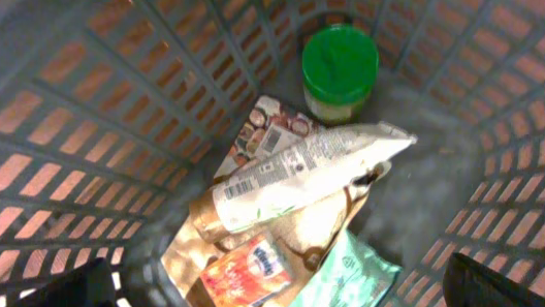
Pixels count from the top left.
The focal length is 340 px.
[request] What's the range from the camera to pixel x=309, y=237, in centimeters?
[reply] around 31.6 centimeters
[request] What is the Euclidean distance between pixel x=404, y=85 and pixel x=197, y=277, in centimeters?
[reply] around 28.8 centimeters
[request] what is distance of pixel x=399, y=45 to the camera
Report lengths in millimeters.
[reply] around 310 millimeters
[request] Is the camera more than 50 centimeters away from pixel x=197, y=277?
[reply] no
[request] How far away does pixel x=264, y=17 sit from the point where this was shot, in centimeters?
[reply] around 28.6 centimeters
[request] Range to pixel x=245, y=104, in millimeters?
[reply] around 358 millimeters
